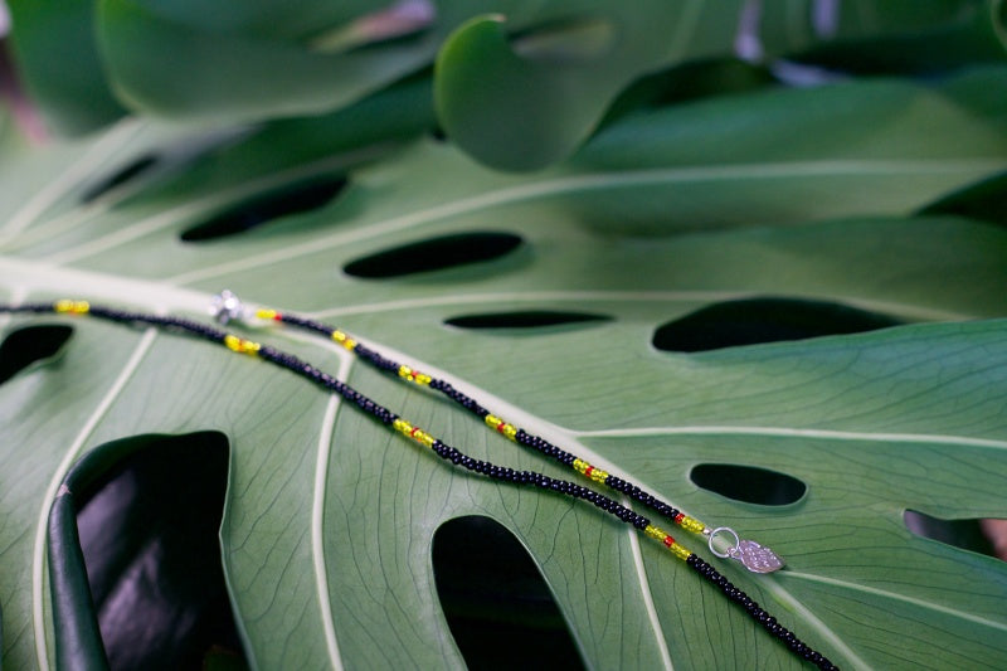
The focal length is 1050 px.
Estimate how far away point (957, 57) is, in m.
0.382
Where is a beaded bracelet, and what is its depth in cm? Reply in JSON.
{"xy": [507, 431], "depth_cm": 27.5}
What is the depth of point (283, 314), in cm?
32.0
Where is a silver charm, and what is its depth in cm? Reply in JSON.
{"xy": [747, 553], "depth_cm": 24.5}
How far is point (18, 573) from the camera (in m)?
0.251
